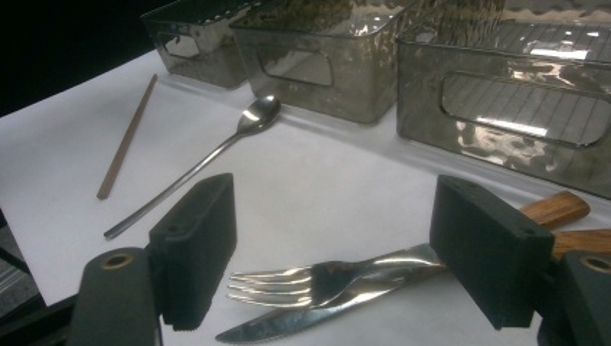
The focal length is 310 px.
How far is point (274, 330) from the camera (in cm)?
15.3
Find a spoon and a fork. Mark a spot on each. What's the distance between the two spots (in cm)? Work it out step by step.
Spoon: pixel (260, 114), depth ≈ 29.2 cm
Fork: pixel (304, 286), depth ≈ 16.8 cm
Difference in the image plane ≈ 12.2 cm
Depth difference = 29.2 - 16.8 = 12.4 cm
Straight-line distance = sqrt(difference in the image plane^2 + depth difference^2) = sqrt(12.2^2 + 12.4^2) = 17.4 cm
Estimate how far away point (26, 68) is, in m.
0.52
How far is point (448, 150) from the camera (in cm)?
22.1
